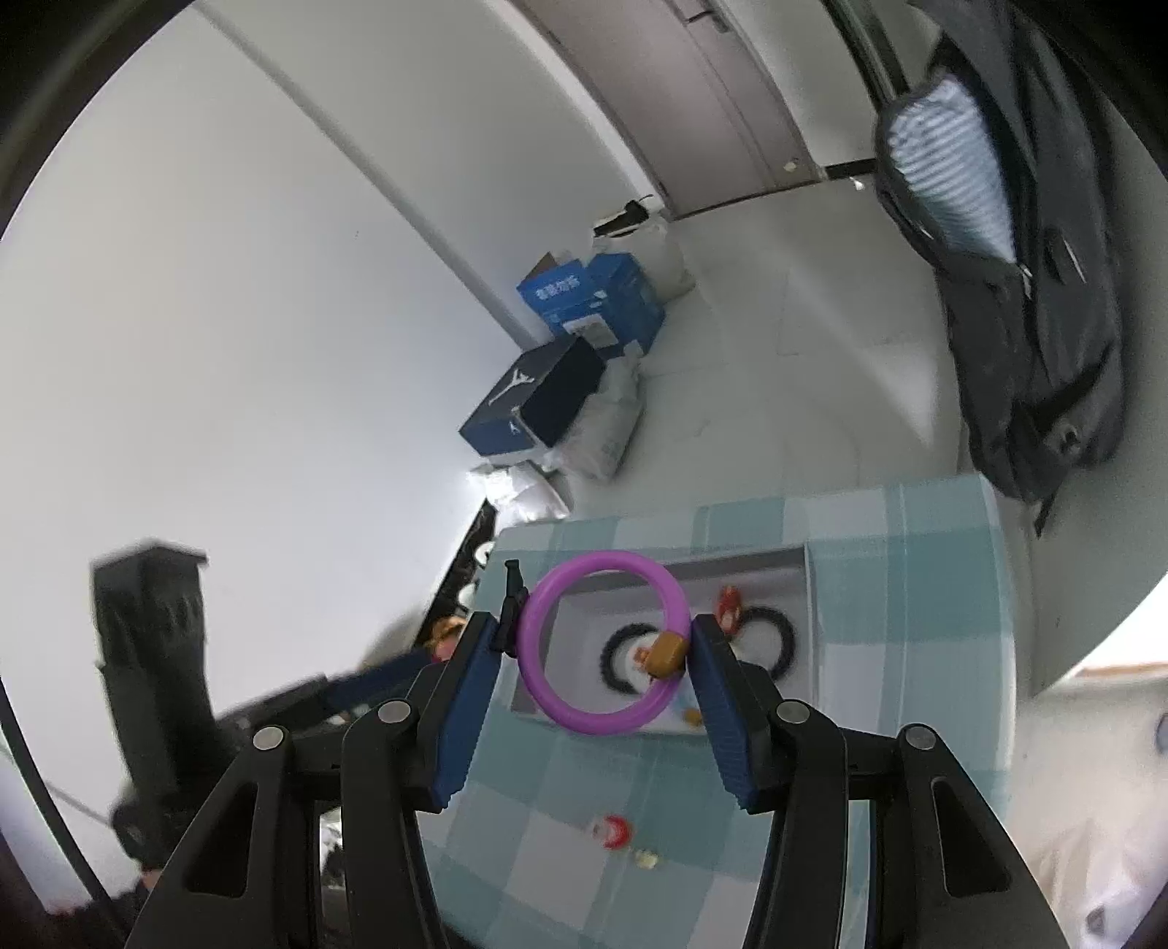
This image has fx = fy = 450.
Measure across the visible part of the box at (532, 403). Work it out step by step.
Actual size ≈ 40.1 cm
Edges: (490, 458), (583, 339)
Size in pixels = sqrt((583 - 490)^2 + (458 - 339)^2) = 151 px
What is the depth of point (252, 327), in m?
0.727
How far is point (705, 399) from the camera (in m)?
1.092
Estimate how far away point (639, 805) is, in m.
0.239
